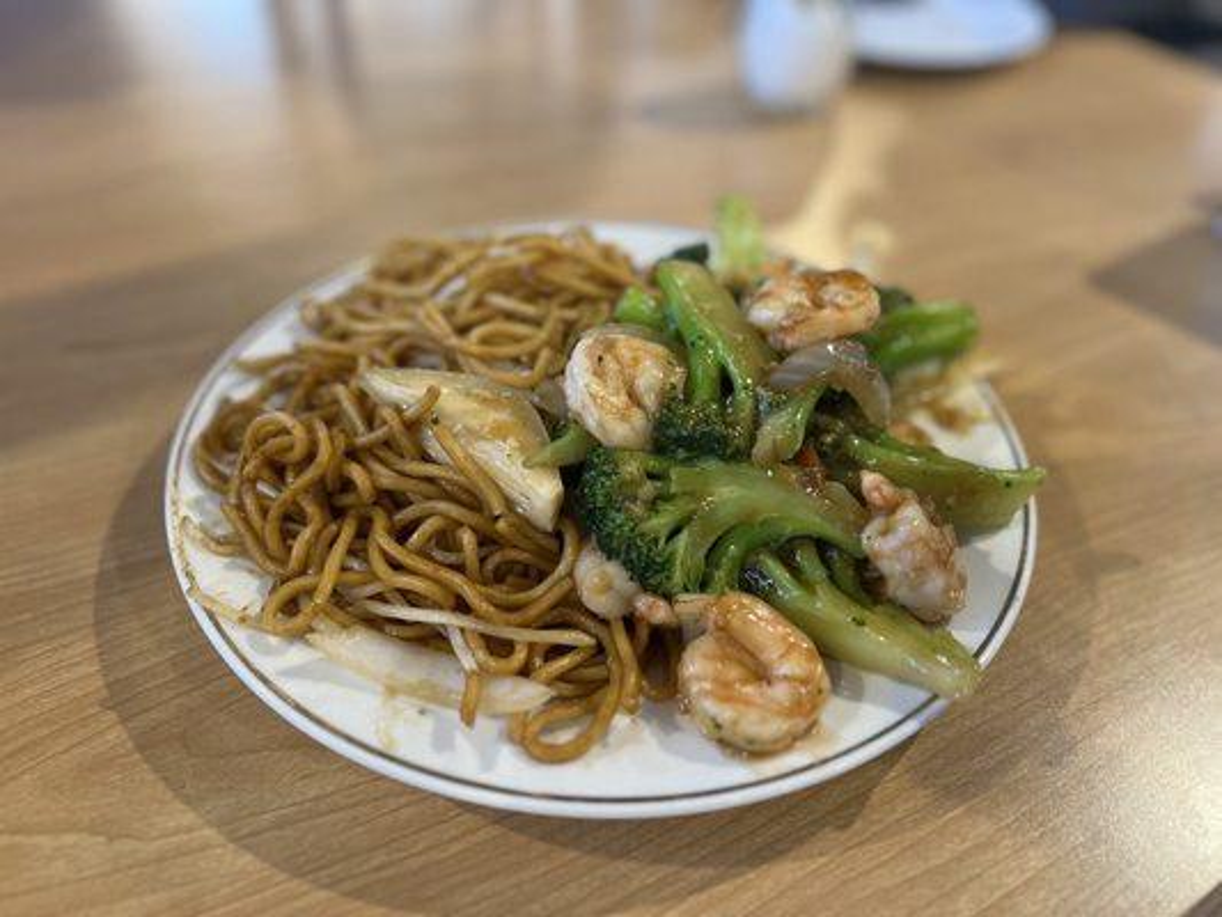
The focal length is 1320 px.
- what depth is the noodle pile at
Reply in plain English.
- Roughly 0.407 meters from the viewpoint.
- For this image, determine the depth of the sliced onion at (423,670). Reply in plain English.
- Its depth is about 0.368 meters.
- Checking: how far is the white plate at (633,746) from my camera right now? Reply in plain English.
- Roughly 0.348 meters from the viewpoint.
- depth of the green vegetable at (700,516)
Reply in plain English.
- Maybe 0.376 meters.
